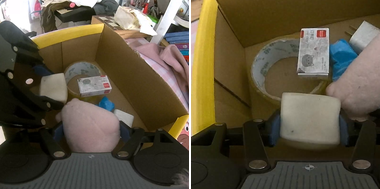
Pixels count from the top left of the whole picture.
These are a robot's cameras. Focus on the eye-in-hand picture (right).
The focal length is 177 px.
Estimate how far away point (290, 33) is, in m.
0.251
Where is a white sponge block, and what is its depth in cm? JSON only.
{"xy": [310, 119], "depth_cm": 12.8}
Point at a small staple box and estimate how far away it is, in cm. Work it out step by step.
Position in the image: (313, 53)
Endpoints: (298, 52), (329, 52)
Apparent size = 329 − 298 = 31 px
Real size ≈ 3.0 cm
Depth = focal length × real size / apparent size = 177 × 3.0 / 31 = 17.1 cm
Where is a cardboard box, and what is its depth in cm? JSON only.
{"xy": [203, 60], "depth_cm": 11.9}
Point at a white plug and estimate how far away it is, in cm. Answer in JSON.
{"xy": [362, 36], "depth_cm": 21.5}
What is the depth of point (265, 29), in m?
0.228
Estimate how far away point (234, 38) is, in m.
0.210
